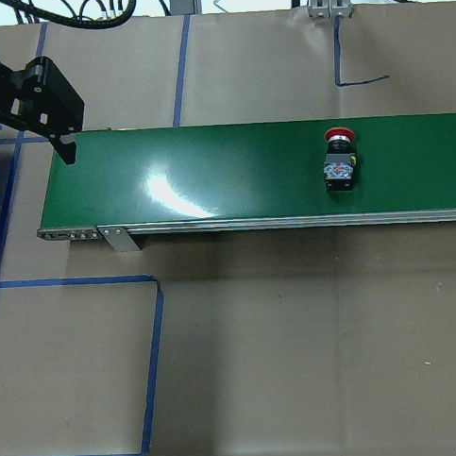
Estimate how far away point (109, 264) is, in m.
0.91
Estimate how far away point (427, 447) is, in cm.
78.6
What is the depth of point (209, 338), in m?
0.86
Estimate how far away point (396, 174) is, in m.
0.86
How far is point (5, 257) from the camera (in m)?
0.92
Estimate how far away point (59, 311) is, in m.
0.88
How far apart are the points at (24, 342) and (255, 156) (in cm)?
39.2
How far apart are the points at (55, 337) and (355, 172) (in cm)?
45.0
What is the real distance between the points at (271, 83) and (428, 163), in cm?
31.0
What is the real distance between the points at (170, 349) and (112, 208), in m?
0.20
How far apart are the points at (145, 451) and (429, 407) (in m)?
0.35
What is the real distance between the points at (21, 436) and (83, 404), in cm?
8.1
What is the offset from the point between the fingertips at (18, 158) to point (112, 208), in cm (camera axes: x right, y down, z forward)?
-1.1, 1.2, 28.9
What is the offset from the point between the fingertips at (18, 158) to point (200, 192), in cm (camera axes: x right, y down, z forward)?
10.3, -1.0, 29.3
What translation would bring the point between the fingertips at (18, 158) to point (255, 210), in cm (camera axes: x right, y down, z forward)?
17.7, 1.6, 27.6
